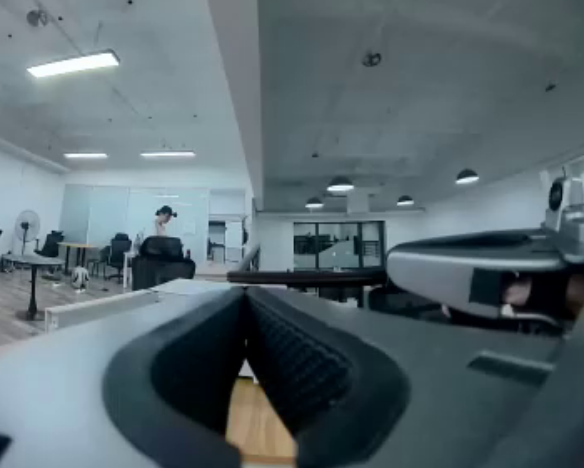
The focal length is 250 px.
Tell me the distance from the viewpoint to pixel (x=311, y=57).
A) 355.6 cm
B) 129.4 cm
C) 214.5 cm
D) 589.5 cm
C
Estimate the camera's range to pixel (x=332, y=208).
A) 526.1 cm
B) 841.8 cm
A
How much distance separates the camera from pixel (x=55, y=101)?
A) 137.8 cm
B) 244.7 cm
B
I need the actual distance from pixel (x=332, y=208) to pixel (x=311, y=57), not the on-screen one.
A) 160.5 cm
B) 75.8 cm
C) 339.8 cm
C
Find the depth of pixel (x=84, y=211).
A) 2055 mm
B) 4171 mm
B
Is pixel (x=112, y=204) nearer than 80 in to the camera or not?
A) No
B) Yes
A
